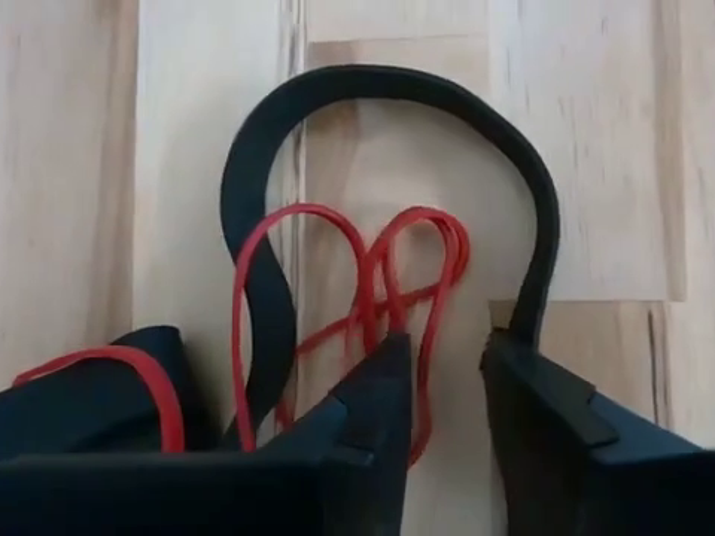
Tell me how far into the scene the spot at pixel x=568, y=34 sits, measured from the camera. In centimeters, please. 10.8 centimeters
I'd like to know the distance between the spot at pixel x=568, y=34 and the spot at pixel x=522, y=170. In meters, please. 0.034 meters
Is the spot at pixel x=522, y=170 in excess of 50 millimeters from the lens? yes
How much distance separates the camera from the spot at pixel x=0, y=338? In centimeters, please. 13.3 centimeters
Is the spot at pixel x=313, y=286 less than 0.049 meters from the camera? no
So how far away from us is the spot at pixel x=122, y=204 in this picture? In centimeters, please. 12.8 centimeters
